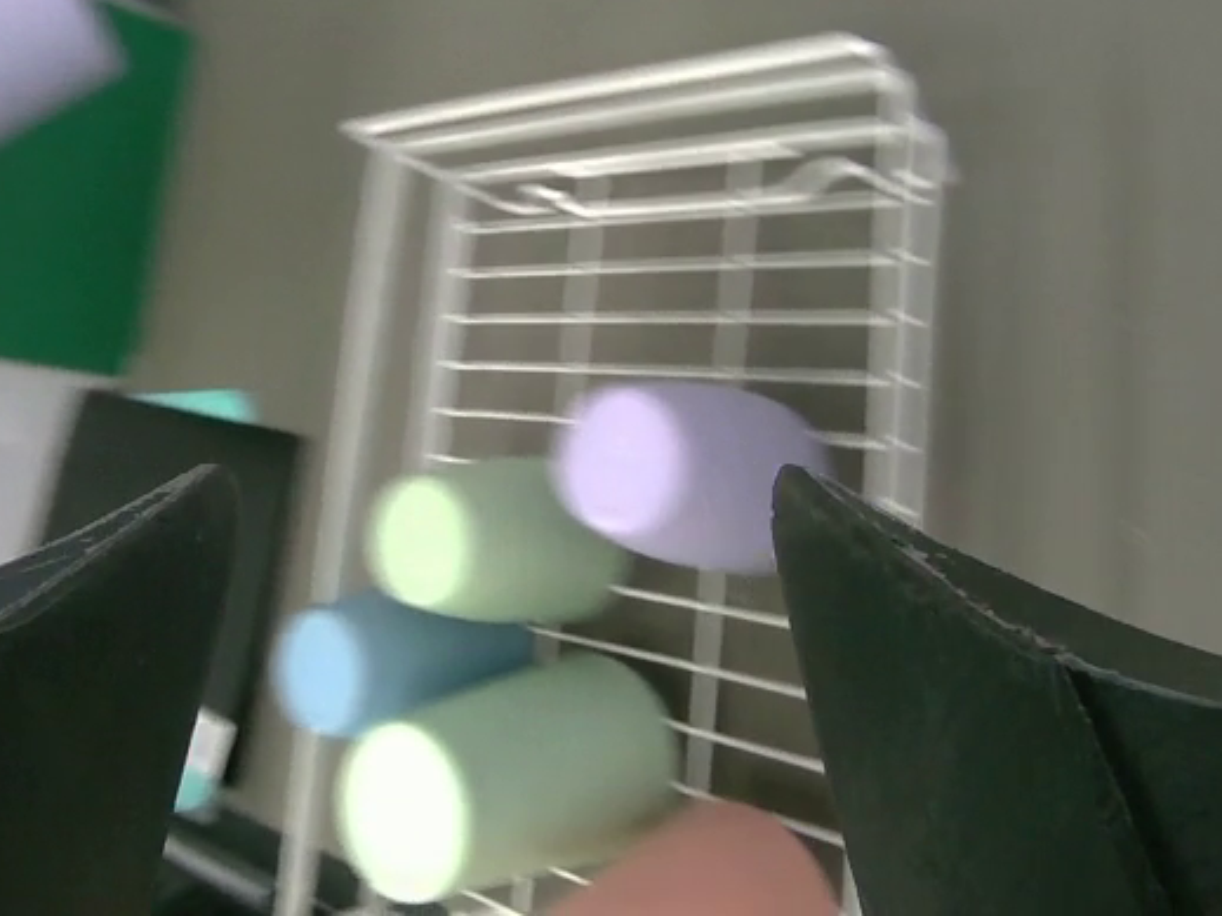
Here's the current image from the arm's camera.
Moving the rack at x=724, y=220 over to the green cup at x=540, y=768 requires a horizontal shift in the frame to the left.
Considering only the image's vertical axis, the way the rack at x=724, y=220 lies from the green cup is up.
